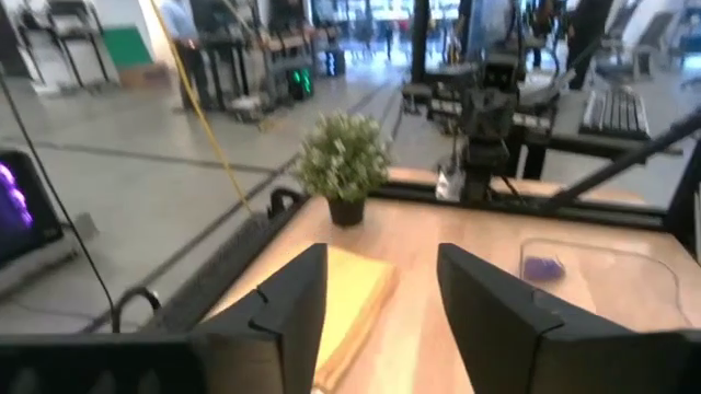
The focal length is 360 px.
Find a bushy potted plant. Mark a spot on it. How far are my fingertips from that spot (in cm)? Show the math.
Where the fingertips would meet: at (386, 262), depth ≈ 11.0 cm
Bushy potted plant: at (344, 160), depth ≈ 59.1 cm
Forward = object depth - fingertip depth = 59.1 - 11.0 = 48.1 cm
Right of the fingertips ≈ -2.5 cm
Down from the fingertips ≈ -8.5 cm
Total distance = √(forward² + right² + down²) = √(48.1² + (-2.5)² + (-8.5)²) = 48.9 cm
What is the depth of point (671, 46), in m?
3.678
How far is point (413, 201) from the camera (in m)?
0.780
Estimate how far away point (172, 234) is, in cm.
210.3
